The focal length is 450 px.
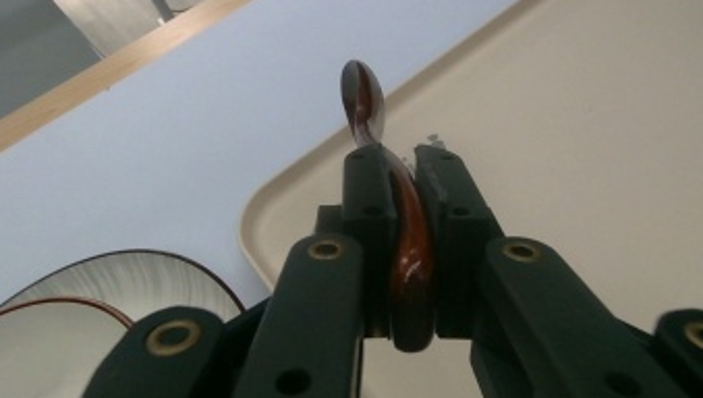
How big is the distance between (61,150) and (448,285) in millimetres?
370

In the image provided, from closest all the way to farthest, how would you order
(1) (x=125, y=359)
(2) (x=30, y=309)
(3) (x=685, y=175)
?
(1) (x=125, y=359)
(2) (x=30, y=309)
(3) (x=685, y=175)

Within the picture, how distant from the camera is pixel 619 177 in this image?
0.737 ft

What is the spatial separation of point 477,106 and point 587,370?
0.243 metres

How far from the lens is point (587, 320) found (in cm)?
6.0

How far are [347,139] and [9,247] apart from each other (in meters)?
0.237

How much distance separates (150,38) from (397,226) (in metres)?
0.477

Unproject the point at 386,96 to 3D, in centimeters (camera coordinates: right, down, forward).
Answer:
(2.3, -6.6, 28.8)

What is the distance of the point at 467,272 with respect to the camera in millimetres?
85

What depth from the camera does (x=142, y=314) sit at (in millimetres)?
236

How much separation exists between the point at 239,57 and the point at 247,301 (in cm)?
22.5

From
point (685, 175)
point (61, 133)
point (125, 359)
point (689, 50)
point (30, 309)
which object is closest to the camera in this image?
point (125, 359)

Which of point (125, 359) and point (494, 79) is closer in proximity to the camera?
point (125, 359)

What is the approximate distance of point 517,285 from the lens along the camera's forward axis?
68 mm

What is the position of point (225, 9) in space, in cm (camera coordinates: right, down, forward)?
(-13.1, -19.8, 47.1)

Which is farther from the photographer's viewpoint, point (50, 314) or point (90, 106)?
point (90, 106)

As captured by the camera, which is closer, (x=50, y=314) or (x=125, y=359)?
(x=125, y=359)

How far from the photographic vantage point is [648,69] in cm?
26.1

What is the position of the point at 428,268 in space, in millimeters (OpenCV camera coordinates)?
(15, 13, 86)

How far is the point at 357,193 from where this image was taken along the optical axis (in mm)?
93

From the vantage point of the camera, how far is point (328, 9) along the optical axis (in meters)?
0.390

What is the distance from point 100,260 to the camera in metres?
0.236

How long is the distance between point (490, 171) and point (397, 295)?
0.584 feet
